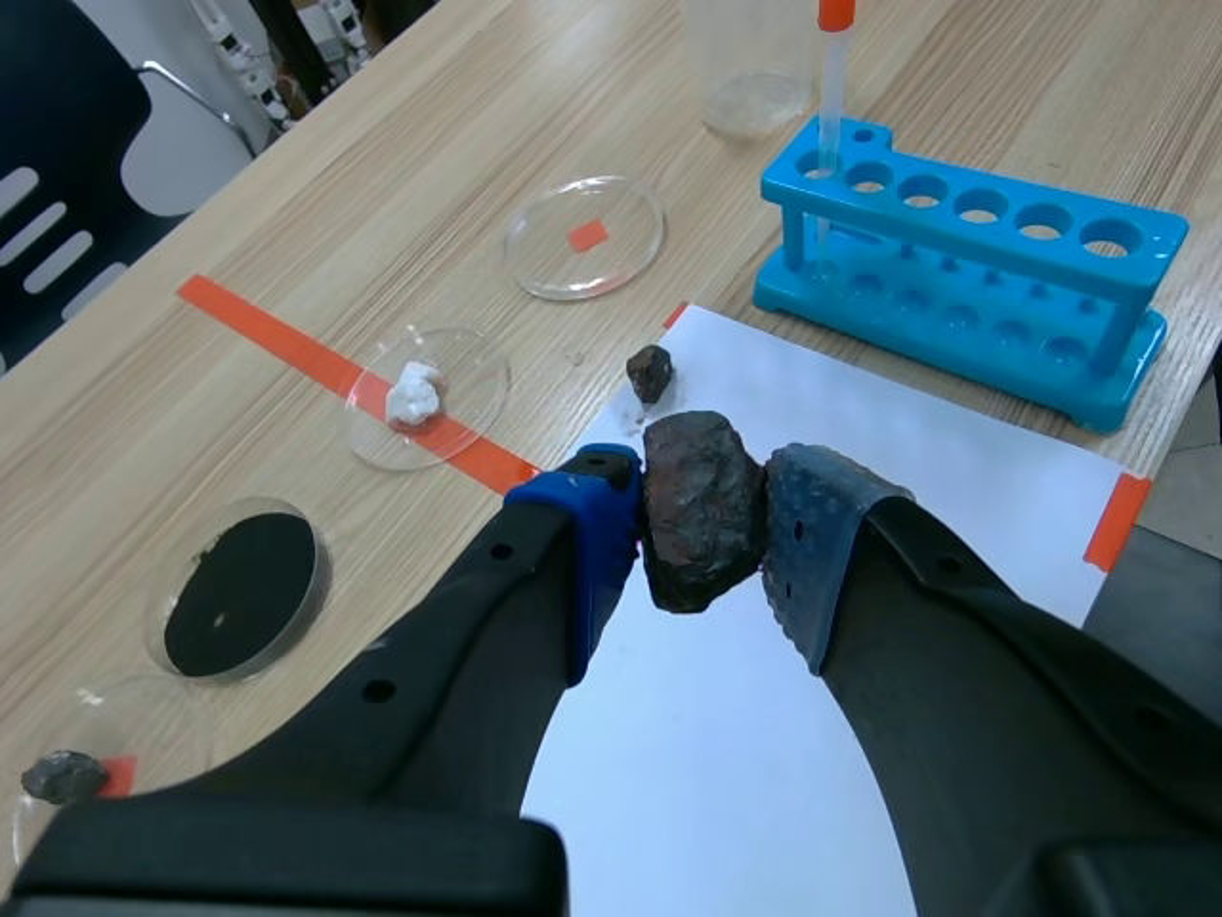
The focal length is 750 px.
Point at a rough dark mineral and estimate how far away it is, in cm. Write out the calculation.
Location: (707, 507)
Endpoints: (704, 411), (704, 608)
Span in the image = 608 − 411 = 197 px
Real span ≈ 3.7 cm
Distance = focal length × real span ÷ span in the image = 750 × 3.7 ÷ 197 = 14.1 cm
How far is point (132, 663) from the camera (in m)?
0.347
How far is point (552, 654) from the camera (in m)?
0.112
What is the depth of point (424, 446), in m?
0.372
